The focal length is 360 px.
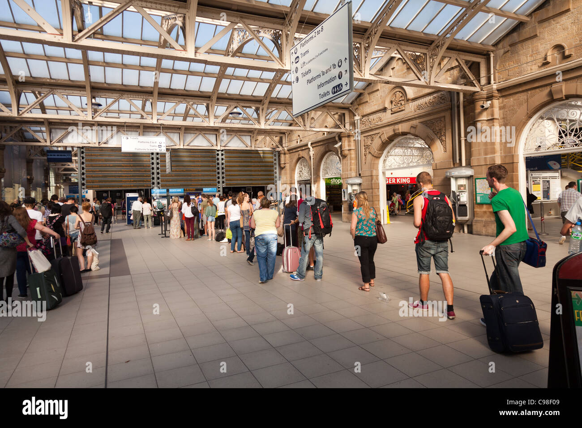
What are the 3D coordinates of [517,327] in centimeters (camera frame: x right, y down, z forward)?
(193, 96, 305)

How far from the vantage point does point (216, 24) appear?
35.2ft

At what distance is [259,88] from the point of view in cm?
1641

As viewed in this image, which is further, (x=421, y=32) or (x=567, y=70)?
(x=421, y=32)

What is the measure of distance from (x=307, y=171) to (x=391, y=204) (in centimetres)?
564

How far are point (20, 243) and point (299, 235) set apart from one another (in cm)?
480

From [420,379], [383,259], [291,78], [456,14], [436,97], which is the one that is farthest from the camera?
[436,97]

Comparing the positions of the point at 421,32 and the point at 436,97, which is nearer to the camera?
the point at 421,32

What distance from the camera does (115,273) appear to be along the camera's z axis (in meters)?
7.45

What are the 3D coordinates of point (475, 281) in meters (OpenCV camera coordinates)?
(2.96, 1.09, 5.74)

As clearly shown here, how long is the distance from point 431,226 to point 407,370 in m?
1.73

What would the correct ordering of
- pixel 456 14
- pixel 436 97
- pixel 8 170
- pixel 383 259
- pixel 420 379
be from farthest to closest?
pixel 8 170, pixel 436 97, pixel 456 14, pixel 383 259, pixel 420 379

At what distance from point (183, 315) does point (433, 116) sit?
11424 millimetres

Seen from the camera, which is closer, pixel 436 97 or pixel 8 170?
pixel 436 97

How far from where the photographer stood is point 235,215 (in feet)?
30.2

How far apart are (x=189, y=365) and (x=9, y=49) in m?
13.9

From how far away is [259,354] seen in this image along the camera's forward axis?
3.35 m

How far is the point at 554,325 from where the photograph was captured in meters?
2.22

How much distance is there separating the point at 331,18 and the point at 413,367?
4.47m

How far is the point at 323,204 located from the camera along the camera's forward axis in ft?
20.1

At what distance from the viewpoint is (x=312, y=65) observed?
5344 millimetres

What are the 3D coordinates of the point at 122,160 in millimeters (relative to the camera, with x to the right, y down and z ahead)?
(-9512, -3044, 20172)

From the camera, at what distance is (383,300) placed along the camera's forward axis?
4918 millimetres
